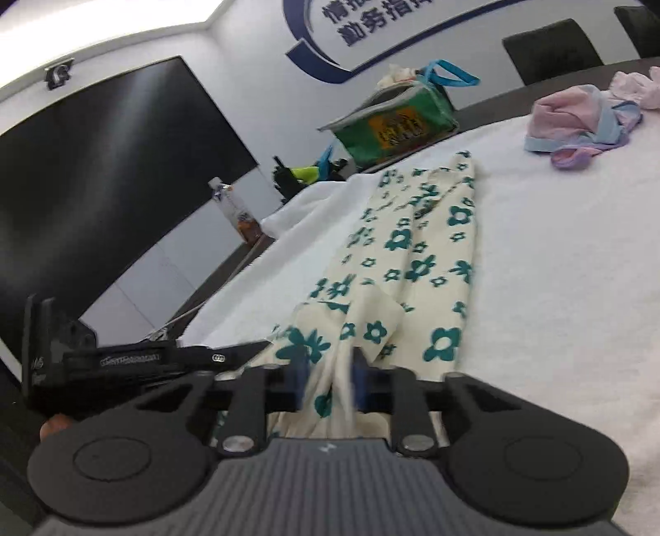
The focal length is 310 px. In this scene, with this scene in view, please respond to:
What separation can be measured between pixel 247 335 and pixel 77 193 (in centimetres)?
200.8

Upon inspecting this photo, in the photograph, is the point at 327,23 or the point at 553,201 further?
the point at 327,23

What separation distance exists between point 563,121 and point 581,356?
30.6 cm

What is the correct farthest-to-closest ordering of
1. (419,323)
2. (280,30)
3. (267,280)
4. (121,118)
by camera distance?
(280,30) > (121,118) > (267,280) > (419,323)

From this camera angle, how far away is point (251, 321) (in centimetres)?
39.4

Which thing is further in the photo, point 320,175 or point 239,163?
point 239,163

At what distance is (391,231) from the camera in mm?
297

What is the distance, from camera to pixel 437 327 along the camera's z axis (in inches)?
7.35

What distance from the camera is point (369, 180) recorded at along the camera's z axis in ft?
1.787

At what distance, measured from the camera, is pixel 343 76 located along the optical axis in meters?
2.319

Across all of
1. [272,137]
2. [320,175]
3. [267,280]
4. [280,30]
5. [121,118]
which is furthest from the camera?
[272,137]

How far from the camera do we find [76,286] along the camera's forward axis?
1422 millimetres

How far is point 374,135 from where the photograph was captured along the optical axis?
67.0 centimetres

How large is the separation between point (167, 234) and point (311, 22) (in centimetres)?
219.0

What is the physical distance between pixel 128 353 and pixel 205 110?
2.795m

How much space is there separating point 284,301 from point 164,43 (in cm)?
321.1

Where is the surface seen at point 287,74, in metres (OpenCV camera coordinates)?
(-0.403, -1.977, 2.481)

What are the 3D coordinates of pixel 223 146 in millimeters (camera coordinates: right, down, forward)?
(-910, -1147, 2376)

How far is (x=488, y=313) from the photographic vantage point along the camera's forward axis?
0.596 ft

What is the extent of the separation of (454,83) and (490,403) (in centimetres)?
86.7

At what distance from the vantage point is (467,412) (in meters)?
0.066

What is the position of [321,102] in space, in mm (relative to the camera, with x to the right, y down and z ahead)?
(-76, -1680, 2569)

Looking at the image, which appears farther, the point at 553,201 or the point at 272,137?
the point at 272,137
